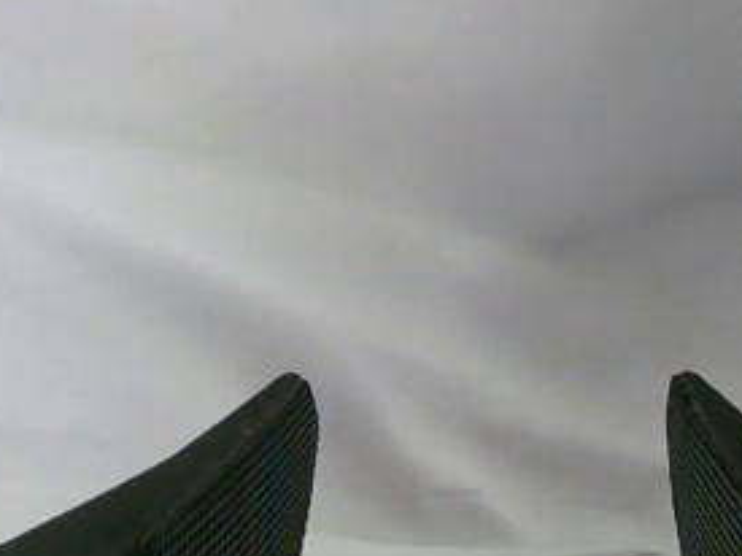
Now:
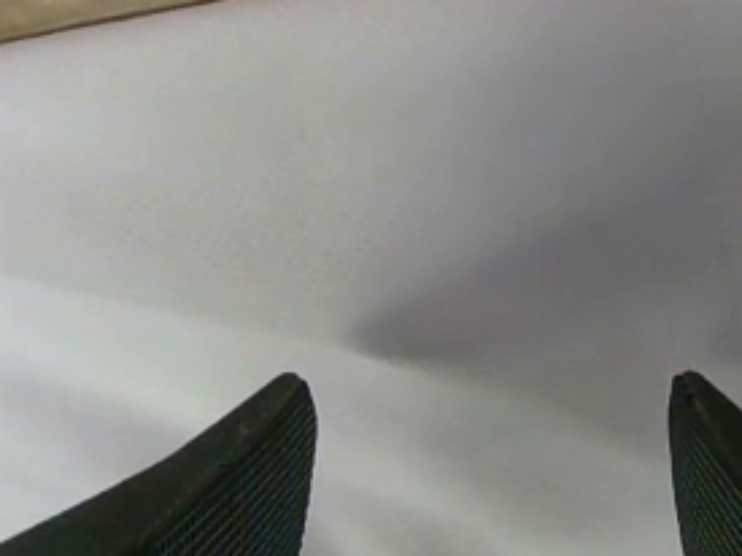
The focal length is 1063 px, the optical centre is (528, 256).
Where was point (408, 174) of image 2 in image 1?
[472, 50]
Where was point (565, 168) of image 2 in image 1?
[615, 43]
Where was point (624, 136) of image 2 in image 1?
[670, 11]
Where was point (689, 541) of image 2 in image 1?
on the gripper
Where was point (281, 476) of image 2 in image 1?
on the gripper
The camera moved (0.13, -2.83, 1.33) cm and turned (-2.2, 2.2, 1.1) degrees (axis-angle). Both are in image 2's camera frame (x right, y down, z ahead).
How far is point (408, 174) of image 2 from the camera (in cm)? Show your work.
In image 1: (472, 50)
Lens distortion: small
With the camera's turn undone = (472, 50) rotated by (2.2, -2.2, -1.1) degrees = (426, 8)
Parallax in y = 8 − 174 = -166 px
Pixels from centre = 8 − 256 = -248 px
Depth = (focal length × move down − pixels from centre × move ahead) ÷ parallax = (1063 × (-2.83) − (-248) × 1.33) ÷ (-166) = (-3008.29 − (-329.84)) ÷ (-166) = -2678.45 ÷ (-166) = 16.1 cm
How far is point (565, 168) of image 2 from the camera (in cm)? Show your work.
In image 1: (615, 43)
Lens distortion: small
With the camera's turn undone = (615, 43) rotated by (2.2, -2.2, -1.1) degrees = (570, -1)
Parallax in y = -1 − 168 = -169 px
Pixels from centre = -1 − 256 = -257 px
Depth = (focal length × move down − pixels from centre × move ahead) ÷ parallax = (1063 × (-2.83) − (-257) × 1.33) ÷ (-169) = (-3008.29 − (-341.81)) ÷ (-169) = -2666.48 ÷ (-169) = 15.8 cm
